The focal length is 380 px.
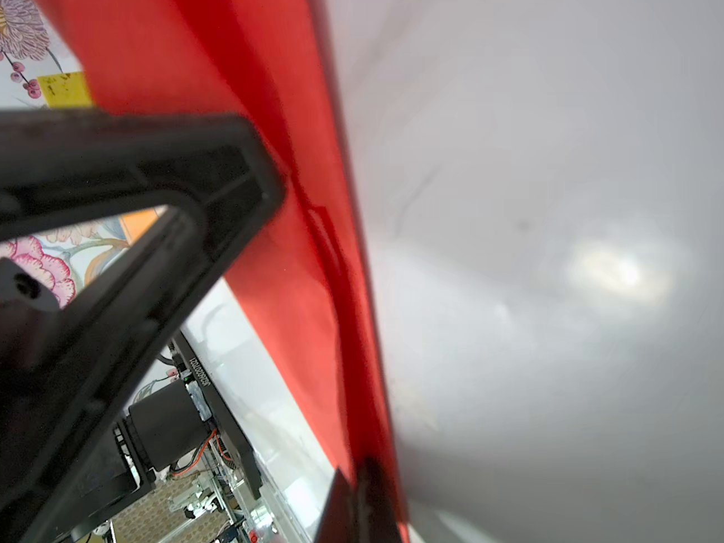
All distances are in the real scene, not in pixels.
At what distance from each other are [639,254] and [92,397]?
7.8 centimetres

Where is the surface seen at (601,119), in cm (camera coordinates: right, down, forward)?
(1.9, -1.1, 3.0)

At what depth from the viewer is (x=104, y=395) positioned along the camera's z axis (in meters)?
0.063

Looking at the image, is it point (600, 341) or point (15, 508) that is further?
point (15, 508)

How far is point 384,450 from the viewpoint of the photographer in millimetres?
83

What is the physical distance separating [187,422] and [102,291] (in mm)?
315

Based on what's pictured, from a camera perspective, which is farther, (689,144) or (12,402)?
(12,402)

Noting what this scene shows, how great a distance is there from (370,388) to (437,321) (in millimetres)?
28

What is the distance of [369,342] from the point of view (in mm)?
69

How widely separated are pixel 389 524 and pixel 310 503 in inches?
5.00

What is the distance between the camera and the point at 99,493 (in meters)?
0.287

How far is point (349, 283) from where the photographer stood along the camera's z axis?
66 mm

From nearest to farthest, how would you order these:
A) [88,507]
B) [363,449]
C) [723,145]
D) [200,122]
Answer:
[723,145] < [200,122] < [363,449] < [88,507]

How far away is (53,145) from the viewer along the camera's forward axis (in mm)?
44

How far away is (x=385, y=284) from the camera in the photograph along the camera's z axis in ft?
0.202

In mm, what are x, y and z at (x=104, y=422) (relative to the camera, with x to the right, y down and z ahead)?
(-44, 24, 64)

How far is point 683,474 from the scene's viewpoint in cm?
3.5
